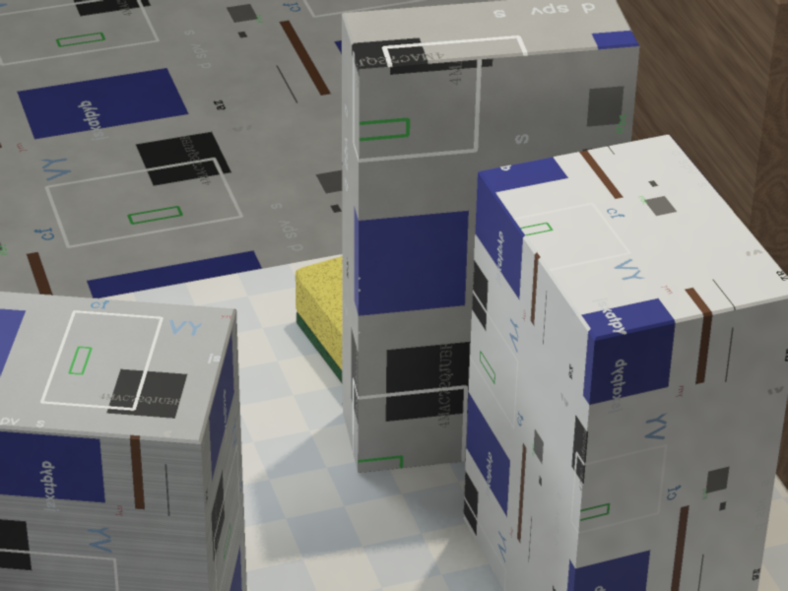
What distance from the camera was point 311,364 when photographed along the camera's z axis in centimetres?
91.3

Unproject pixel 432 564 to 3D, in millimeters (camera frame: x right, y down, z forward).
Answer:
(14, 98, 821)

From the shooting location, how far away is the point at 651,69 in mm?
1794

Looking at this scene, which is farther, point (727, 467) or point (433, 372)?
point (433, 372)

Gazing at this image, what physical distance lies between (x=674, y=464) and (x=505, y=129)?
0.135m

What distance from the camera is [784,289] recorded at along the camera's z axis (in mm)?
696

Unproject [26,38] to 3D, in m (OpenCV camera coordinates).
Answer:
(-0.442, -0.308, 2.709)

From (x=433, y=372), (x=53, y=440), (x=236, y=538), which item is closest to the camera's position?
(x=53, y=440)

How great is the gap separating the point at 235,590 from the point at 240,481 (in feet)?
0.118

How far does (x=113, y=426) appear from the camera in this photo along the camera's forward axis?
0.629 m

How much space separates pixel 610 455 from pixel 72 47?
81.40 inches

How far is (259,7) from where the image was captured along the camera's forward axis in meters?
2.776

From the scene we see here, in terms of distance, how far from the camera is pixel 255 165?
2.497m

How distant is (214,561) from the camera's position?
66.6cm

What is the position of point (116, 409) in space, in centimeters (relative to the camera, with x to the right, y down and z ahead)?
(-7.8, 3.2, 63.5)

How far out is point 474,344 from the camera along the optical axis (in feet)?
2.580

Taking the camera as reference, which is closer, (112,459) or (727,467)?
(112,459)

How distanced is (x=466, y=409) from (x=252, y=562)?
0.100 metres

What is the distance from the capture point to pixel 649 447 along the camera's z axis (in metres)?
0.711

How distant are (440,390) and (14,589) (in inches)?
8.82

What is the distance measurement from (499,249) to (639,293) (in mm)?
64

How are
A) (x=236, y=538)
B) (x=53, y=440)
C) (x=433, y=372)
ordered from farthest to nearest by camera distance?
(x=433, y=372)
(x=236, y=538)
(x=53, y=440)

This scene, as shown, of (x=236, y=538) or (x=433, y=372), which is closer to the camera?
(x=236, y=538)
